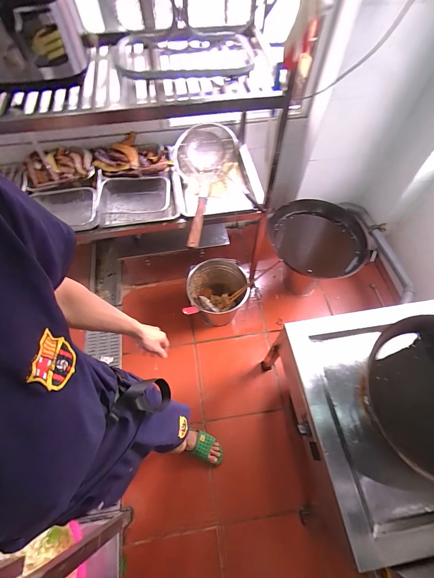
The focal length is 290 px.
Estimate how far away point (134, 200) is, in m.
1.20
